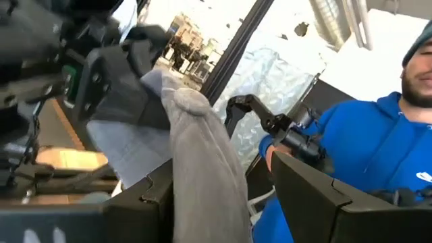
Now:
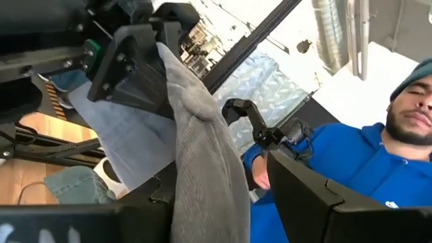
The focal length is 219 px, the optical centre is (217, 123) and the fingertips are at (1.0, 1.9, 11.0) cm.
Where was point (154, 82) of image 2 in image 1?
[130, 97]
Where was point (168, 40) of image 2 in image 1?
[140, 59]
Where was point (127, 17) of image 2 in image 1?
[98, 42]
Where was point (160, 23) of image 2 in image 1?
[131, 43]
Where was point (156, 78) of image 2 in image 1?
[131, 93]
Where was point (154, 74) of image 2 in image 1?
[129, 89]
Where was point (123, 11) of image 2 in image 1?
[94, 38]
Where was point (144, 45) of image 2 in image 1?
[116, 66]
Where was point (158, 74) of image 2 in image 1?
[132, 89]
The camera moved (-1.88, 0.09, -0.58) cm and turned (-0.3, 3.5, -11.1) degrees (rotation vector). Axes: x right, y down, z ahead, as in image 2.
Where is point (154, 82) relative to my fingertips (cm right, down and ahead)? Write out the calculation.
Same point in image 1: (130, 97)
Lens distortion: small
Without the rotation = (130, 97) rotated by (0.3, -3.5, 11.1) degrees = (121, 77)
Disparity in x = 121 - 154 = -33 px
Pixels from centre = 121 - 217 = -96 px
Depth = (focal length * move right - pixels from centre * move ahead) / disparity = (219 * (-1.88) - (-96) * (-0.58)) / (-33) = (-411.72 - 55.68) / (-33) = -467.4 / (-33) = 14.2 cm
Right of the camera = (x - centre x) * depth / focal length = (154 - 217) * 14.2 / 219 = -4.1 cm
Down from the camera = (y - centre y) * depth / focal length = (82 - 123) * 14.2 / 219 = -2.7 cm
From the fingertips = (right, down, depth) - fingertips = (-4.1, -2.7, 14.2) - (1.0, 1.9, 11.0) = (-5.1, -4.6, 3.2) cm
Between the fingers? no
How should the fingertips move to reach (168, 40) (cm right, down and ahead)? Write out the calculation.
Same point in image 1: (140, 59)
Lens distortion: small
Without the rotation = (140, 59) rotated by (0.3, -3.5, 11.1) degrees = (139, 41)
Disparity in x = 139 - 168 = -29 px
Pixels from centre = 139 - 217 = -78 px
Depth = (focal length * move right - pixels from centre * move ahead) / disparity = (219 * (-1.88) - (-78) * (-0.58)) / (-29) = (-411.72 - 45.24) / (-29) = -456.96 / (-29) = 15.8 cm
Right of the camera = (x - centre x) * depth / focal length = (168 - 217) * 15.8 / 219 = -3.5 cm
Down from the camera = (y - centre y) * depth / focal length = (40 - 123) * 15.8 / 219 = -6.0 cm
From the fingertips = (right, down, depth) - fingertips = (-3.5, -6.0, 15.8) - (1.0, 1.9, 11.0) = (-4.5, -7.9, 4.8) cm
Between the fingers? no
